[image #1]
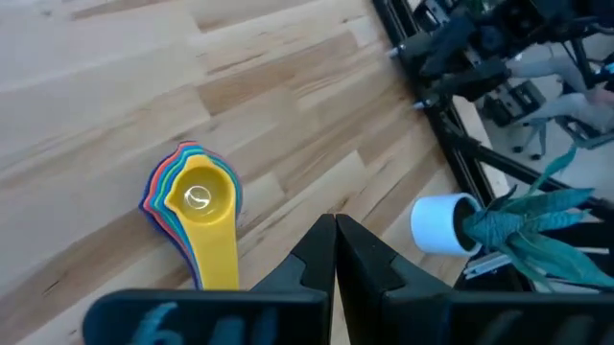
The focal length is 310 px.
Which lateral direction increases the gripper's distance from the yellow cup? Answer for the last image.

right

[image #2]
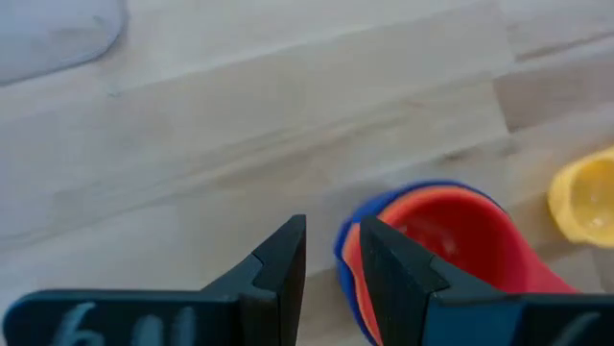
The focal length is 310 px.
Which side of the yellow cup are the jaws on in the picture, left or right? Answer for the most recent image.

left

